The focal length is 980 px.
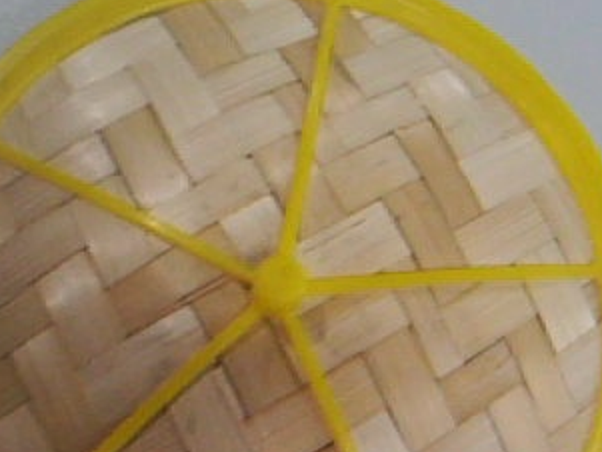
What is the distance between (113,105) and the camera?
28.2 centimetres

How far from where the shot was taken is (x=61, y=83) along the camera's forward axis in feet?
0.938

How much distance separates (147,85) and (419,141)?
0.079m

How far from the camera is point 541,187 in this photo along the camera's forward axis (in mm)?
291

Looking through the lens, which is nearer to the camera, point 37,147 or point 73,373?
point 73,373

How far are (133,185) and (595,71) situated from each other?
0.160m

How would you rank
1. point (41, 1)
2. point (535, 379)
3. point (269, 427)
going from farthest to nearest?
point (41, 1) → point (535, 379) → point (269, 427)

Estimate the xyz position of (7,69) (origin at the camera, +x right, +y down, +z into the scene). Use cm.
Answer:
(-8.6, -4.6, 28.9)

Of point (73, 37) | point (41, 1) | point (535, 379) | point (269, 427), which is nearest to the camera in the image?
point (269, 427)

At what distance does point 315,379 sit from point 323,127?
7.3 cm

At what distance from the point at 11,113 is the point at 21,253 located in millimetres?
43

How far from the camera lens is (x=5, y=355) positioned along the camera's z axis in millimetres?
259

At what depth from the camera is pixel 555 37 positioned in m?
0.334

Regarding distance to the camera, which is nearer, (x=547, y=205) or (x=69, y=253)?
(x=69, y=253)

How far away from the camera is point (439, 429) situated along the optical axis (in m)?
0.260

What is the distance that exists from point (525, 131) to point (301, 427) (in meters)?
0.113

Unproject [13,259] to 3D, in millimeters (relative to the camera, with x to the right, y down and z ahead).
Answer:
(-79, 9, 266)

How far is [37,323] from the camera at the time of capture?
0.260m

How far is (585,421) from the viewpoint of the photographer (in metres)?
0.275

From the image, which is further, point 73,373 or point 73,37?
point 73,37

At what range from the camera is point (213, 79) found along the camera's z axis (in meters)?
0.285

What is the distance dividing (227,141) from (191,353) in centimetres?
6.1

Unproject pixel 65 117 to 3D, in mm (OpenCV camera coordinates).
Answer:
(-67, -31, 281)
